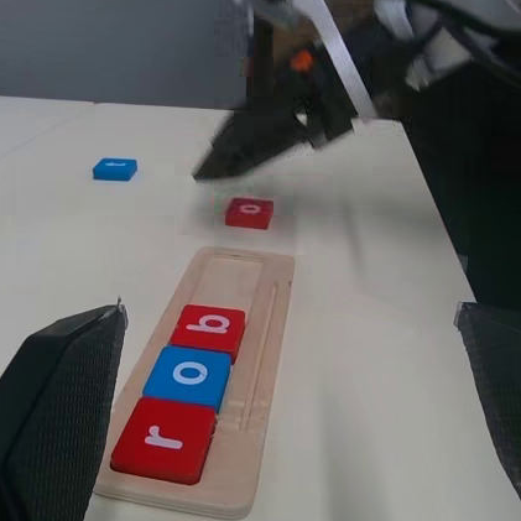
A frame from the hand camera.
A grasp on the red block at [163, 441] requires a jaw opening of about 3 cm.
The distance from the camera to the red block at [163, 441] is 17 cm.
